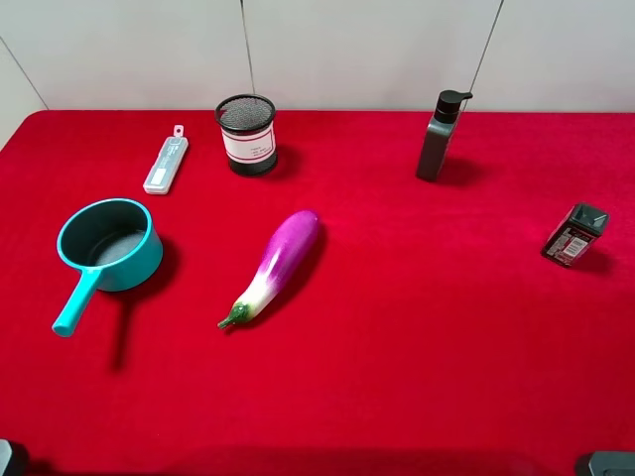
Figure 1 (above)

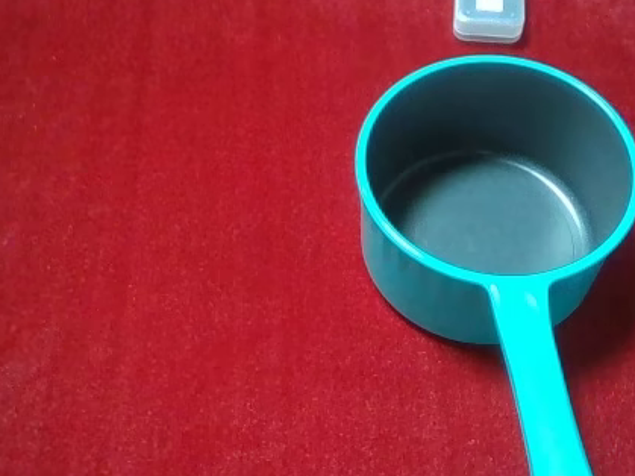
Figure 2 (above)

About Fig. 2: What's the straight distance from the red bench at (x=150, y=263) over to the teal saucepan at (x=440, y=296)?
135 mm

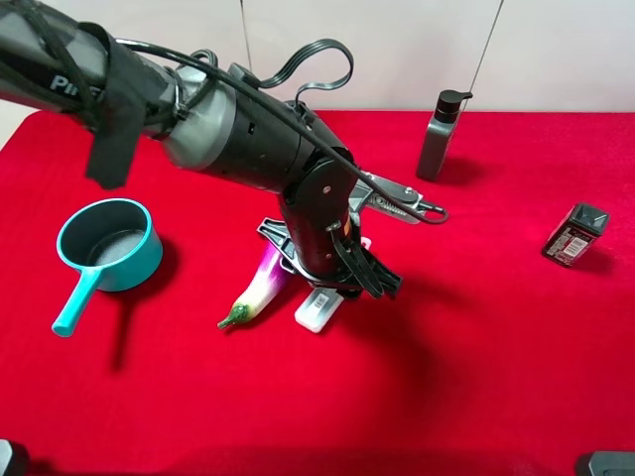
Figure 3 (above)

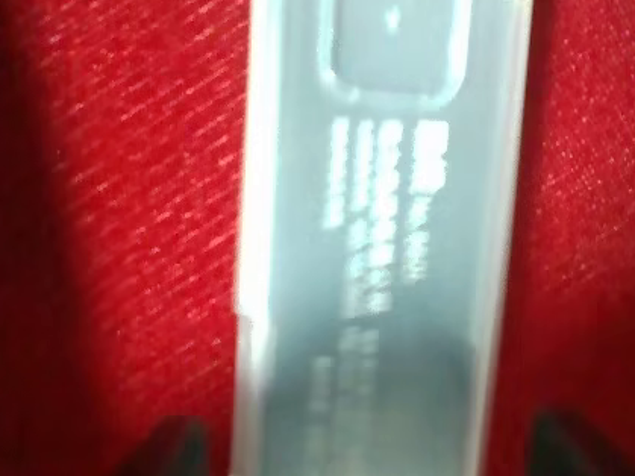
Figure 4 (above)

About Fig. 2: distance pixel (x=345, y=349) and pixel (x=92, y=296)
112 mm

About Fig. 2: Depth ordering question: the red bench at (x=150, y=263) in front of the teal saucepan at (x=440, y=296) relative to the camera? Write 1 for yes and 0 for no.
0

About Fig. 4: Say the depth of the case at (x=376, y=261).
120 mm

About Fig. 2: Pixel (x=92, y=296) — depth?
402 mm

